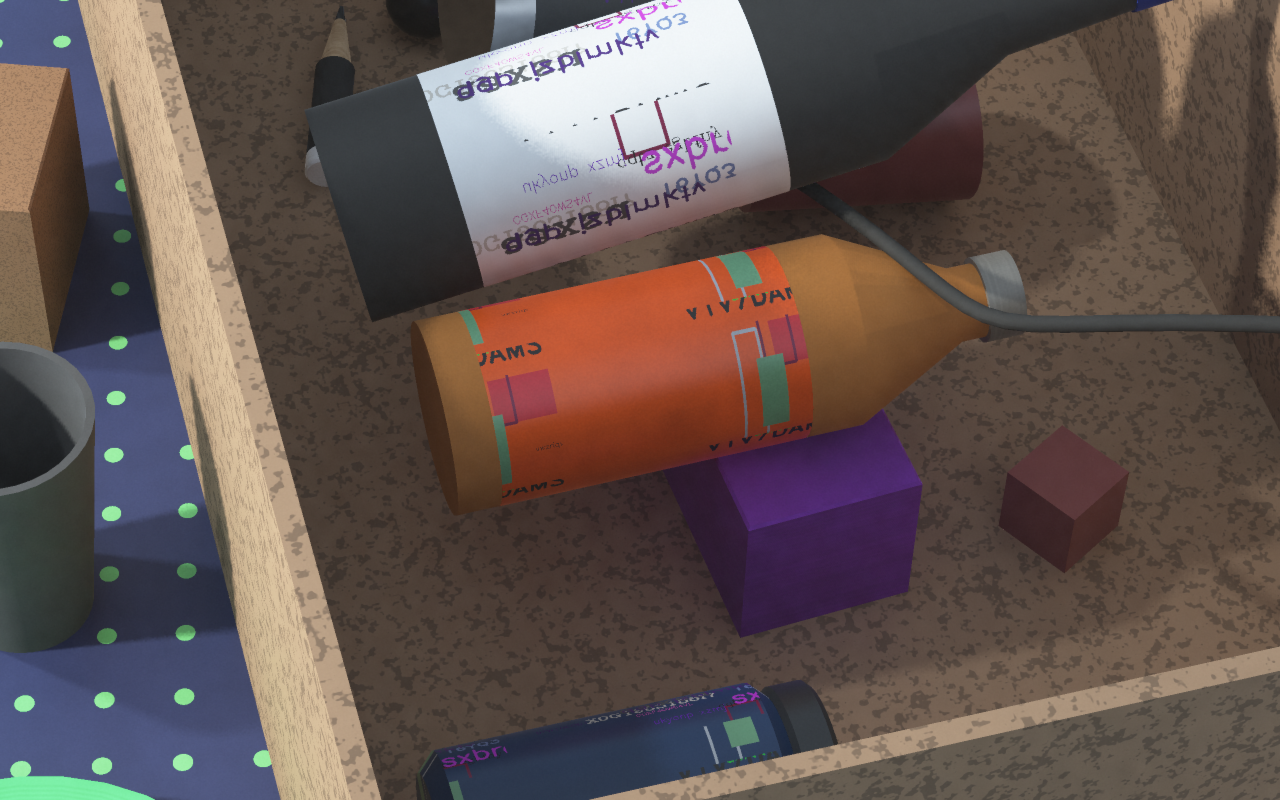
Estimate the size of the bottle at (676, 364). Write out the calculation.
Actual size: about 18.3 cm
Opposite edges: (424, 420), (951, 305)
Apparent size = sqrt((951 - 424)^2 + (420 - 305)^2) = 539 px
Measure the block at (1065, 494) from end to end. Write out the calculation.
Actual size: about 4.3 cm
Opposite edges: (1028, 546), (1097, 450)
Apparent size = sqrt((1097 - 1028)^2 + (546 - 450)^2) = 118 px
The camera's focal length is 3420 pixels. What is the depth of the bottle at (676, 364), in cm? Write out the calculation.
Distance = focal length * actual size / apparent size = 3420 * 18.3 / 539 = 116.1 cm
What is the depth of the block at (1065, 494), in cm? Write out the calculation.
Distance = focal length * actual size / apparent size = 3420 * 4.3 / 118 = 124.6 cm
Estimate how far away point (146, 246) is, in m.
1.29
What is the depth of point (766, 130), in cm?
114.3
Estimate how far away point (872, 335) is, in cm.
114.1
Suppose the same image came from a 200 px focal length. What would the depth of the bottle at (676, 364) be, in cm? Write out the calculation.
Distance = focal length * actual size / apparent size = 200 * 18.3 / 539 = 6.8 cm
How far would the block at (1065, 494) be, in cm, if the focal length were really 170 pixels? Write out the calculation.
Distance = focal length * actual size / apparent size = 170 * 4.3 / 118 = 6.2 cm
